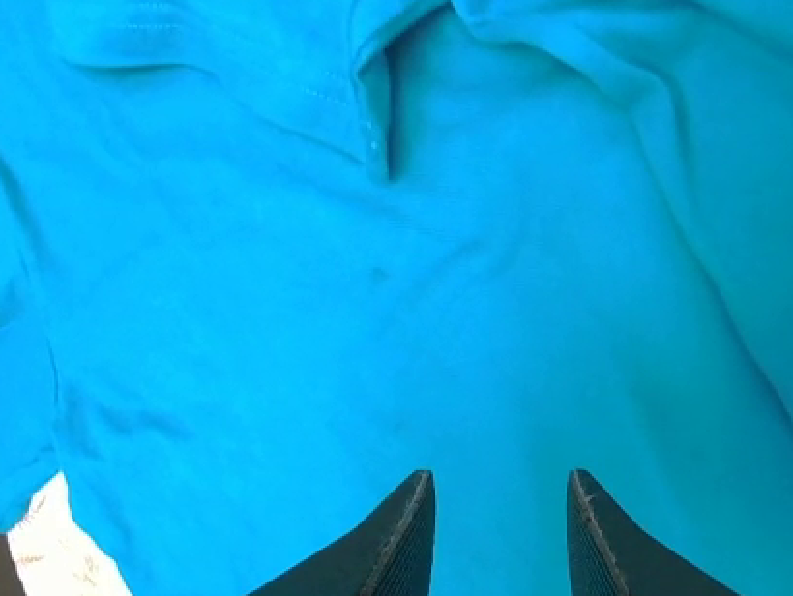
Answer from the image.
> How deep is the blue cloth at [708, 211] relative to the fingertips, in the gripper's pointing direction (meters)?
0.076 meters forward.
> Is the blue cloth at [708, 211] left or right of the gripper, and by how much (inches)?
2.1 inches right, approximately.
